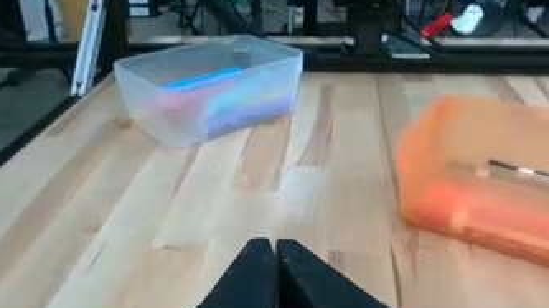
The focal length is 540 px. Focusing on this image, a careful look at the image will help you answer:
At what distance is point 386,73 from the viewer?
2.444ft

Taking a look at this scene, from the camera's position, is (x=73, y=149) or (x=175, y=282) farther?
(x=73, y=149)

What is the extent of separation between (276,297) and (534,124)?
0.435m

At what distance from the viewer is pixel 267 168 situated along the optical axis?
19.68 inches

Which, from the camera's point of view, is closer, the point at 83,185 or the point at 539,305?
the point at 539,305

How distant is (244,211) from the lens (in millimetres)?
434

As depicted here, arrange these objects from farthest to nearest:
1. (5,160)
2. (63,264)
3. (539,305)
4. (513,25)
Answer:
(513,25), (5,160), (63,264), (539,305)

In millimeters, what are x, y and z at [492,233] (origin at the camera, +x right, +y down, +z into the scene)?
(151, 56, 385)

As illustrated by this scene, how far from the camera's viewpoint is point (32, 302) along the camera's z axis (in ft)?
1.094

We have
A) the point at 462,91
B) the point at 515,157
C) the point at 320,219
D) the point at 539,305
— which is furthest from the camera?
the point at 462,91

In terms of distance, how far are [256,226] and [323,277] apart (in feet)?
1.084

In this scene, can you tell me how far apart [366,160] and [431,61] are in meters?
0.285

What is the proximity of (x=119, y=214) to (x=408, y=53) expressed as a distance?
475 millimetres

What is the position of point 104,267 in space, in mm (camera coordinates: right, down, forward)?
(-120, 80, 368)

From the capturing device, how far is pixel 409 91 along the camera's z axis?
0.684 m

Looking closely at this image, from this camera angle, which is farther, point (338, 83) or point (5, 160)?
point (338, 83)

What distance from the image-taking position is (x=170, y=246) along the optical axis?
1.283ft

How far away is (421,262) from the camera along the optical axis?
1.234ft

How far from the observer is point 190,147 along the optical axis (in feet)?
1.788

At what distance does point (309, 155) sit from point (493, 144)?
6.40 inches

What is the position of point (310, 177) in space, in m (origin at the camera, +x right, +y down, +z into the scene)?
(0.032, 0.021, 0.487)

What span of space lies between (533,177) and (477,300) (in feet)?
0.510

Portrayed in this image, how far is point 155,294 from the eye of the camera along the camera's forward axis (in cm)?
34.4
